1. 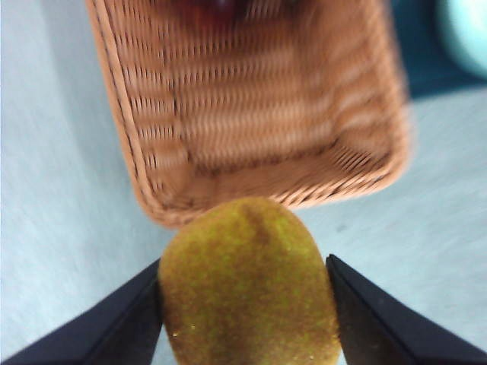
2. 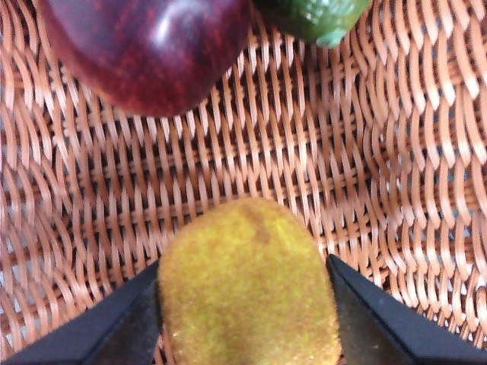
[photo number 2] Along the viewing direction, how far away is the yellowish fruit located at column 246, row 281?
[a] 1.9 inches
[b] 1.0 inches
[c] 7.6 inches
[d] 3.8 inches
[d] 3.8 inches
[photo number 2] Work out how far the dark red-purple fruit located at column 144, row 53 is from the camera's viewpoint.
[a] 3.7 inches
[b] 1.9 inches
[a] 3.7 inches
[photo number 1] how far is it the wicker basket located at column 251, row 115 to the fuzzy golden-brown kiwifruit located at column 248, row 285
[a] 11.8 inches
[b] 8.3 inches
[b] 8.3 inches
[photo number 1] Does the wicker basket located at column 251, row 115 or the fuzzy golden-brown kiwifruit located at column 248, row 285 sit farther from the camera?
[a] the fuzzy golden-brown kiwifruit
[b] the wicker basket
[b] the wicker basket
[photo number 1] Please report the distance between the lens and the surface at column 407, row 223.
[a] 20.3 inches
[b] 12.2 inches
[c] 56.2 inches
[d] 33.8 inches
[b] 12.2 inches
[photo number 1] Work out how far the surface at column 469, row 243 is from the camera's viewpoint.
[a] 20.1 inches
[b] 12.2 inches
[b] 12.2 inches
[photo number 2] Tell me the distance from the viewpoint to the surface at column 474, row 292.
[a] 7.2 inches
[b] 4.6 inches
[b] 4.6 inches
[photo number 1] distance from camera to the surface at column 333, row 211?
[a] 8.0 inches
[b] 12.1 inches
[b] 12.1 inches
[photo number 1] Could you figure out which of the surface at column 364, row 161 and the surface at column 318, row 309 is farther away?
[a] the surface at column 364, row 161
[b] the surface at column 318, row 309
[a] the surface at column 364, row 161
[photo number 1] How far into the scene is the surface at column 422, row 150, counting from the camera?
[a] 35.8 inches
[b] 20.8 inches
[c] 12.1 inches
[c] 12.1 inches
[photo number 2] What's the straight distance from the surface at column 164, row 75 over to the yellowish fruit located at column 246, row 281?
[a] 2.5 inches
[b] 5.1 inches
[a] 2.5 inches
